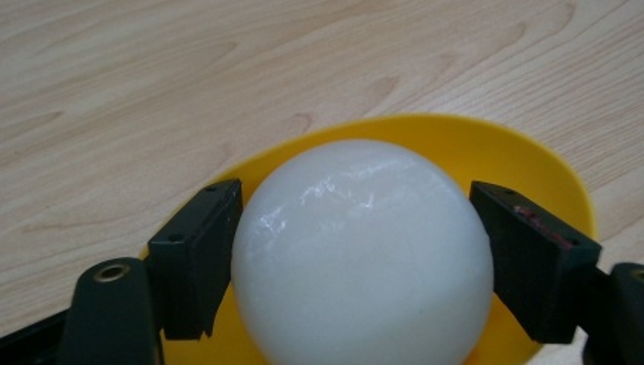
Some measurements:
I want to know how far the yellow bowl seen at <486, 152> is from the camera. roughly 103 millimetres
Which of the two, the point at <413, 177> or the point at <274, 102>, is further from the camera? the point at <274, 102>
Give me the range from the camera to the glossy white ball seen at <363, 254>. roughly 68 millimetres
What's the camera depth reading for the point at <296, 47>? roughly 183 millimetres
Which sits in front relative to the camera, the point at <546, 44> or the point at <508, 206>? the point at <508, 206>
Check whether the distance from the camera to the point at <618, 122> is below 70 millimetres. Yes or no? no
The point at <17, 31>: less than 90 millimetres from camera? Yes or no? no
Kindly provide the distance between the glossy white ball seen at <363, 254> and the point at <274, 102>. roughly 121 millimetres
